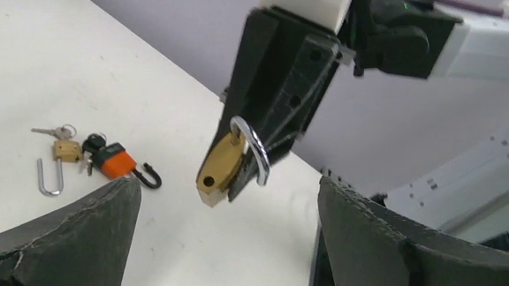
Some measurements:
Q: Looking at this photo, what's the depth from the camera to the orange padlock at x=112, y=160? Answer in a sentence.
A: Its depth is about 0.441 m.
